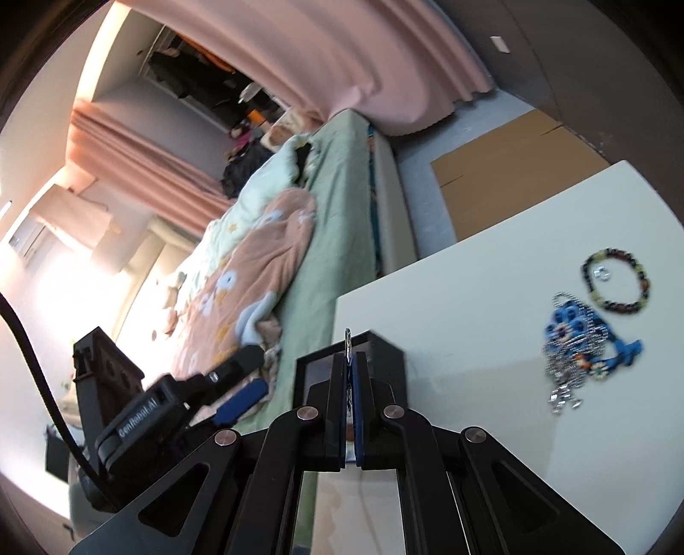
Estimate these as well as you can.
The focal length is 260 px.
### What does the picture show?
A robot gripper holds something thin and shiny over a white table with jewelry on it, in a bedroom with a bed and pink curtains.

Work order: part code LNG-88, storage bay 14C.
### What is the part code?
LNG-88

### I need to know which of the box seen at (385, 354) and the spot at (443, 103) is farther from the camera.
Probably the spot at (443, 103).

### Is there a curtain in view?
Yes, there are pink curtains in view.

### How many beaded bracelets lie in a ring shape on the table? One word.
One

